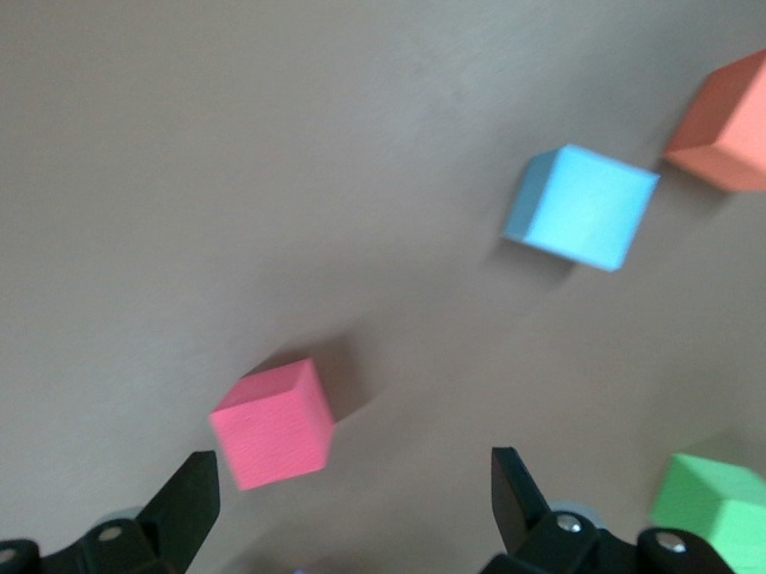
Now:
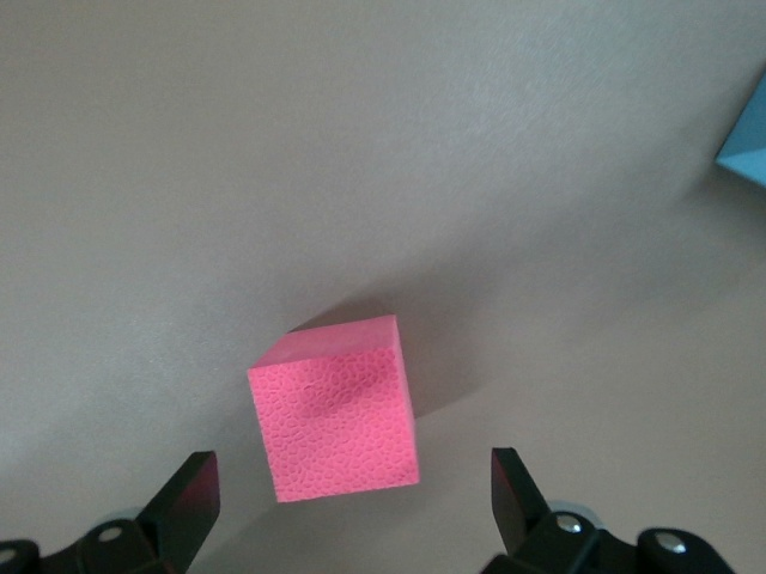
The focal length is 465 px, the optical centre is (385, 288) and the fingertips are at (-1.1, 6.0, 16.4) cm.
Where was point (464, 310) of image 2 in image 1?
[357, 349]
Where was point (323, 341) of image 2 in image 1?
[260, 385]
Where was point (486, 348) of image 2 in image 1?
[374, 372]
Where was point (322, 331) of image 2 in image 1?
[261, 377]
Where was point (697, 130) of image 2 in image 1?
[486, 216]
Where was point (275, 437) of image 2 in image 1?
[233, 450]
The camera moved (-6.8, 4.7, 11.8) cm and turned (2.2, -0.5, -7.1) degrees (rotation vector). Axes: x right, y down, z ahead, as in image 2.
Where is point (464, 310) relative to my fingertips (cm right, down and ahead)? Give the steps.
In image 1: (357, 349)
Lens distortion: small
Without the rotation = (357, 349) rotated by (-2.2, 0.5, 7.1) degrees = (352, 363)
Parallax in x = 352 − 464 = -112 px
Pixels from centre = 352 − 385 = -33 px
Depth = (focal length × move right − pixels from centre × move ahead) ÷ parallax = (465 × (-6.8) − (-33) × 11.8) ÷ (-112) = (-3162 − (-389.4)) ÷ (-112) = -2772.6 ÷ (-112) = 24.8 cm
Right of the camera = (x − centre x) × depth ÷ focal length = (464 − 385) × 24.8 ÷ 465 = 4.2 cm
Down from the camera = (y − centre y) × depth ÷ focal length = (310 − 288) × 24.8 ÷ 465 = 1.2 cm
Offset = (right, down, depth) − fingertips = (4.2, 1.2, 24.8) − (-1.1, 6.0, 16.4) = (5.3, -4.8, 8.4) cm
Between the fingers? no
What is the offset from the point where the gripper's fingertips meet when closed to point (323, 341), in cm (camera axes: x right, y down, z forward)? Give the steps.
In image 1: (260, 385)
Lens distortion: small
Without the rotation = (260, 385) rotated by (-2.2, 0.5, 7.1) degrees = (251, 387)
Parallax in x = 251 − 323 = -72 px
Pixels from centre = 251 − 385 = -134 px
Depth = (focal length × move right − pixels from centre × move ahead) ÷ parallax = (465 × (-6.8) − (-134) × 11.8) ÷ (-72) = (-3162 − (-1581.2)) ÷ (-72) = -1580.8 ÷ (-72) = 22.0 cm
Right of the camera = (x − centre x) × depth ÷ focal length = (323 − 385) × 22.0 ÷ 465 = -2.9 cm
Down from the camera = (y − centre y) × depth ÷ focal length = (341 − 288) × 22.0 ÷ 465 = 2.5 cm
Offset = (right, down, depth) − fingertips = (-2.9, 2.5, 22.0) − (-1.1, 6.0, 16.4) = (-1.8, -3.5, 5.6) cm
Between the fingers? no
